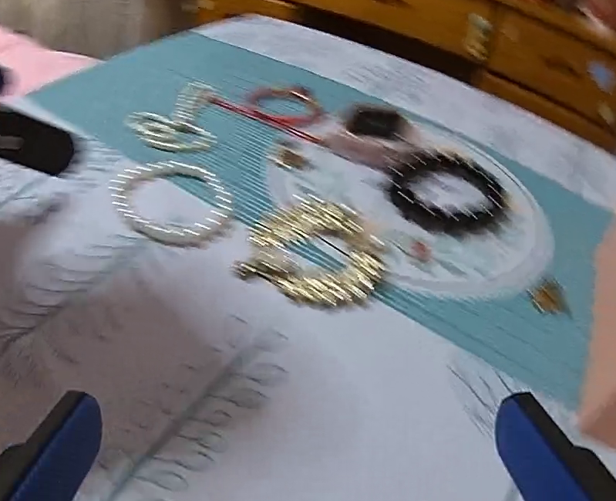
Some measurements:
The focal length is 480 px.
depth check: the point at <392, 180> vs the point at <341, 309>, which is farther the point at <392, 180>
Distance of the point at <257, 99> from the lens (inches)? 15.0 in
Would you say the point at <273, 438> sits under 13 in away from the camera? yes
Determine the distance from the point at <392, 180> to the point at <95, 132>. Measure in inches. 8.4 in
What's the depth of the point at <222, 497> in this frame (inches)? 5.9 in
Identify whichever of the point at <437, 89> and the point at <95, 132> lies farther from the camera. the point at <437, 89>
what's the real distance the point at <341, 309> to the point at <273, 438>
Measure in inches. 3.0 in
